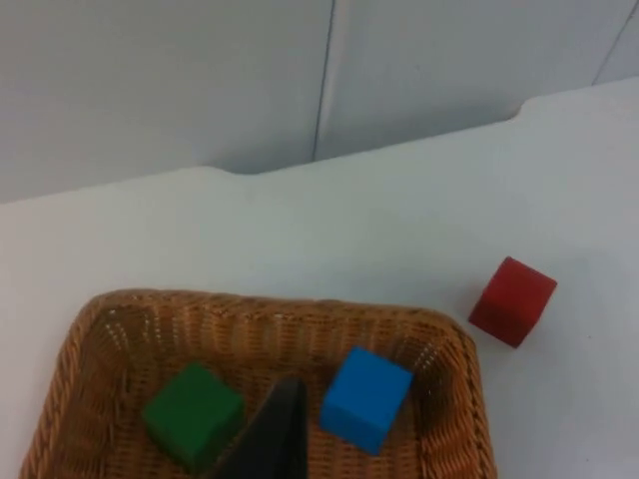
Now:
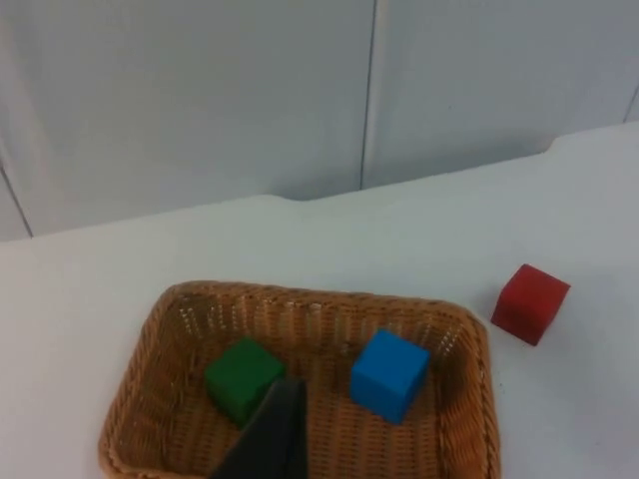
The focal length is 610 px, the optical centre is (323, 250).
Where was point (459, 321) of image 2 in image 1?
[443, 333]
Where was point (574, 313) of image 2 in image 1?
[556, 308]
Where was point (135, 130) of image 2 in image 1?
[38, 91]
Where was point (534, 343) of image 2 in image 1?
[516, 345]
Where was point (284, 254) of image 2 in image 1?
[230, 243]
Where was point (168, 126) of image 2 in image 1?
[81, 86]
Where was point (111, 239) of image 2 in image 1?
[14, 224]
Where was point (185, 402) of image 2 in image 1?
[117, 440]
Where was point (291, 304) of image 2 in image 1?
[245, 316]
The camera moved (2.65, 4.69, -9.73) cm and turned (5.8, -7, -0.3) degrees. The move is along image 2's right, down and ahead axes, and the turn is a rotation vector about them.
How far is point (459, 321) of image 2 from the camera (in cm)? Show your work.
In image 1: (443, 333)
Lens distortion: small
Without the rotation = (443, 333) rotated by (-5.8, 7, 0.3) degrees = (525, 402)
Parallax in y = 402 − 321 = 81 px
Pixels from centre = 402 − 250 = 152 px
Depth = (focal length × move down − pixels from centre × move ahead) / parallax = (610 × 4.69 − 152 × (-9.73)) / 81 = (2860.9 − (-1478.96)) / 81 = 4339.86 / 81 = 53.6 cm
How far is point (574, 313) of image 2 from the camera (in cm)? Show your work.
In image 1: (556, 308)
Lens distortion: small
Without the rotation = (556, 308) rotated by (-5.8, 7, 0.3) degrees = (650, 378)
Parallax in x = 650 − 574 = 76 px
Pixels from centre = 650 − 323 = 327 px
Depth = (focal length × move right − pixels from centre × move ahead) / parallax = (610 × 2.65 − 327 × (-9.73)) / 76 = (1616.5 − (-3181.71)) / 76 = 4798.21 / 76 = 63.1 cm
